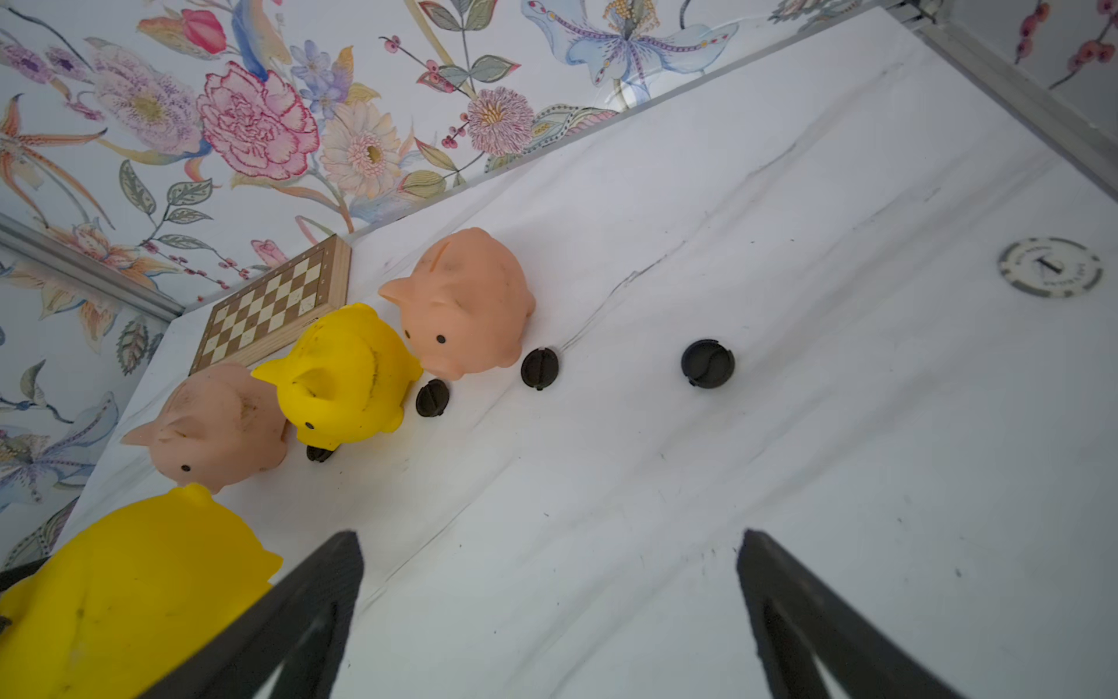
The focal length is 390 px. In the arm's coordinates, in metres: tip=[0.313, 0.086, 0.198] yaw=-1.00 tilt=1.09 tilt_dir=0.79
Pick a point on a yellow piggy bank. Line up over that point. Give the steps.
Yellow piggy bank: at (347, 372)
Where the gripper would land: (666, 591)
Error right in the image ≈ -0.219 m
Error up in the image ≈ 0.140 m
Image right, in the arm's axes = (cos(yaw), sin(yaw)) = (cos(-1.00), sin(-1.00)) = (0.540, -0.841)
Image up, in the arm's axes = (-sin(yaw), cos(yaw)) = (0.841, 0.540)
Move = error right × image right + error up × image up = -0.219 × (0.540, -0.841) + 0.140 × (0.841, 0.540) = (-0.001, 0.260) m
Goal = tip + move = (0.313, 0.086) + (-0.001, 0.260) = (0.312, 0.346) m
Distance to move = √((-0.001)² + 0.260²) = 0.260 m
Lined up before the move (within 0.02 m)? 0.260 ≥ 0.02, so no
